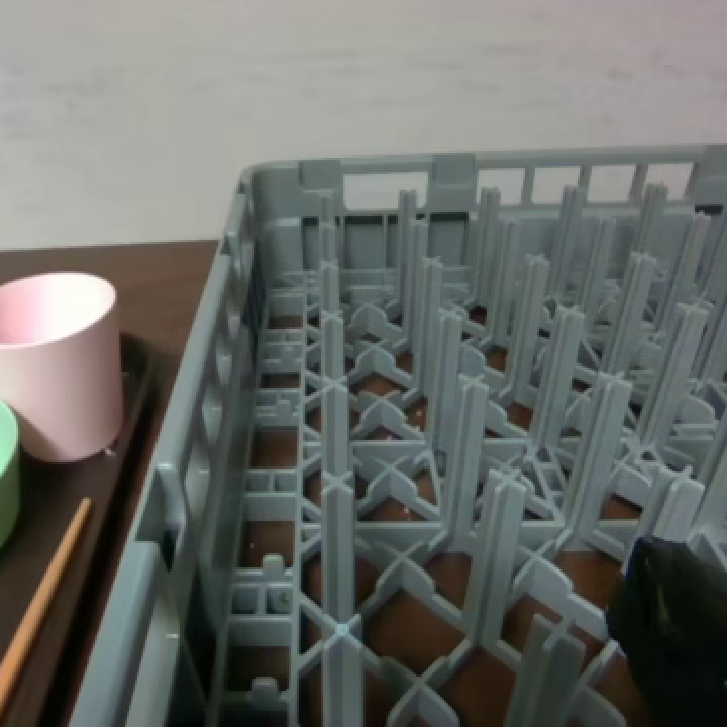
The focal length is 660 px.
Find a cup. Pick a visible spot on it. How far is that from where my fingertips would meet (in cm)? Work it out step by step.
Where the fingertips would meet: at (285, 601), depth ~ 9.5 cm
Cup: at (51, 364), depth ~ 30.8 cm
Ahead = object depth - fingertip depth = 30.8 - 9.5 = 21.3 cm
Right of the fingertips ~ -11.0 cm
Down from the fingertips ~ -3.3 cm
Total distance = sqrt(ahead**2 + right**2 + down**2) = sqrt(21.3**2 + (-11.0)**2 + (-3.3)**2) = 24.2 cm
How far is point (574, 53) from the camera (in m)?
0.525
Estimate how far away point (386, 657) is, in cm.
24.1
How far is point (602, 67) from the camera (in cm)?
53.0
